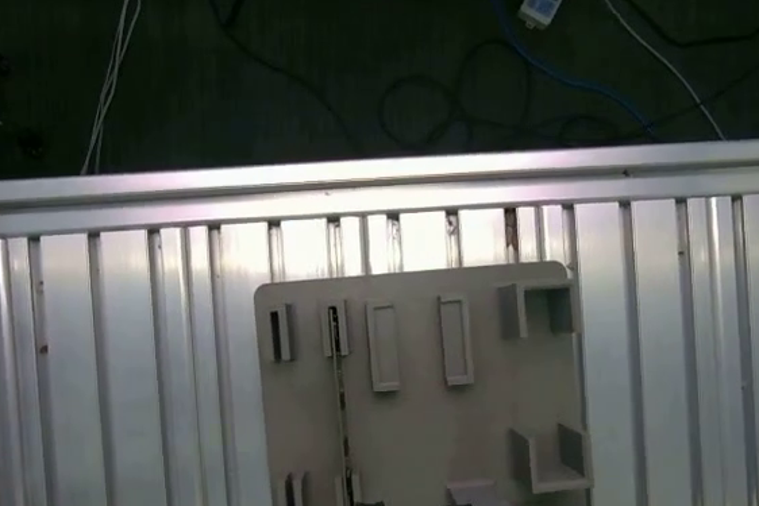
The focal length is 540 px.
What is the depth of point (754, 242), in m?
0.365
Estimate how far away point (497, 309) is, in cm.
35.2
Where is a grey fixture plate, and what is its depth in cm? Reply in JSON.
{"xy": [461, 382], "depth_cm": 33.9}
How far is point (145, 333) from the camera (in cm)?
35.2
